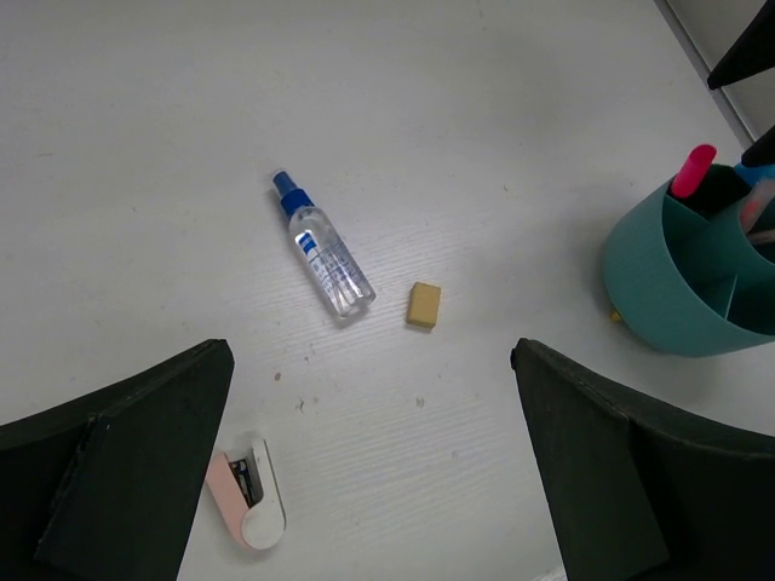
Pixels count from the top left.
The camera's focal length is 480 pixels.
What is the position of the teal cup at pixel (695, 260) relative to the gripper's fingertip point, as x, y, z in centimetres with camera axes x right, y down, z forward?
[24.6, -4.5, 22.0]
Assuming camera axes x right, y down, z forward, what's the position vector of the bottle with respect to the gripper fingertips, in centimetres?
[-3.4, -3.3, 20.5]
